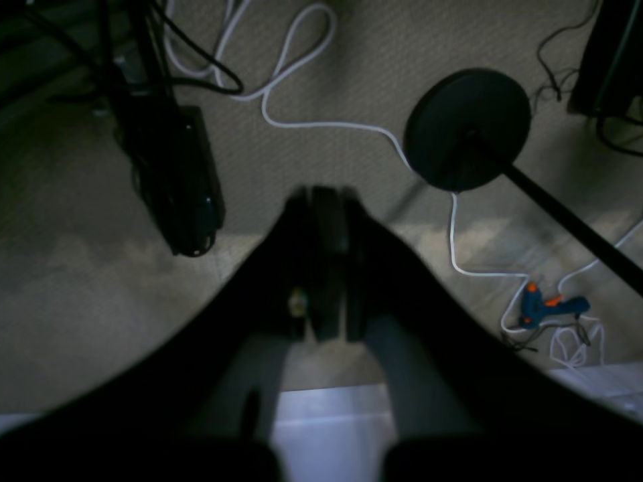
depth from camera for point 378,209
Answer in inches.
30.0

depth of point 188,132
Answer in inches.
23.1

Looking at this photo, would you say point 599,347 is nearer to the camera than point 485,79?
no

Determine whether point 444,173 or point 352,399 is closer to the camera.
point 444,173

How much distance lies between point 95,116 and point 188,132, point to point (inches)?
6.5

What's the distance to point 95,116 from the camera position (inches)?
24.1

